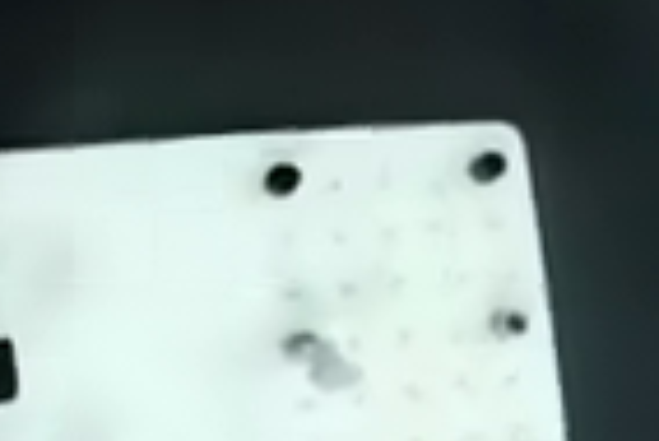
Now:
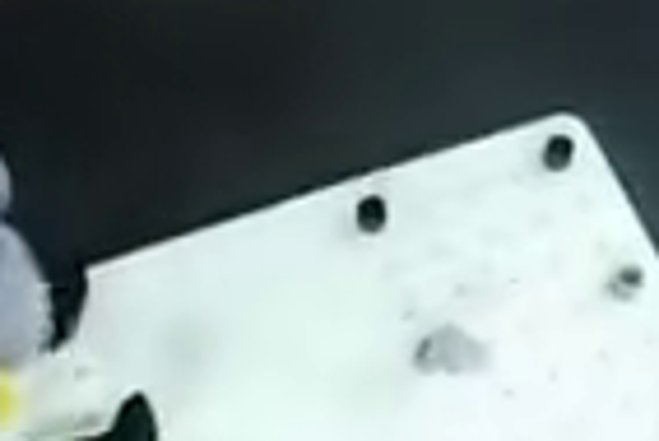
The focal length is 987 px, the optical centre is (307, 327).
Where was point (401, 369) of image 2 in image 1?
[269, 352]
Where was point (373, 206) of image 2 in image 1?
[286, 172]
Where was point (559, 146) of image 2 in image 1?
[490, 160]
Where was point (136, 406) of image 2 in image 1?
[1, 348]
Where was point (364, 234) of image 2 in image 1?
[270, 196]
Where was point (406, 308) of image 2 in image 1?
[291, 287]
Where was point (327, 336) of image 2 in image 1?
[206, 298]
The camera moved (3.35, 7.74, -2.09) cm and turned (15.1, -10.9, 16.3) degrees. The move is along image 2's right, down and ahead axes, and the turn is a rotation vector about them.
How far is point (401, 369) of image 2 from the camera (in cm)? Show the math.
In image 1: (269, 352)
Lens distortion: small
With the camera's turn undone = (269, 352) rotated by (-15.1, 10.9, -16.3) degrees = (507, 602)
Disparity in y = 602 - 369 = 233 px
Pixels from centre = 602 - 327 = 275 px
Depth = (focal length × move down - pixels from centre × move ahead) / disparity = (987 × 7.74 - 275 × (-2.09)) / 233 = (7639.38 - (-574.75)) / 233 = 8214.13 / 233 = 35.3 cm
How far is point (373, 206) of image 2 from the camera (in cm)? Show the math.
In image 1: (286, 172)
Lens distortion: small
With the camera's turn undone = (286, 172) rotated by (-15.1, 10.9, -16.3) degrees = (467, 416)
Disparity in y = 416 - 206 = 210 px
Pixels from centre = 416 - 327 = 89 px
Depth = (focal length × move down - pixels from centre × move ahead) / disparity = (987 × 7.74 - 89 × (-2.09)) / 210 = (7639.38 - (-186.01)) / 210 = 7825.39 / 210 = 37.3 cm
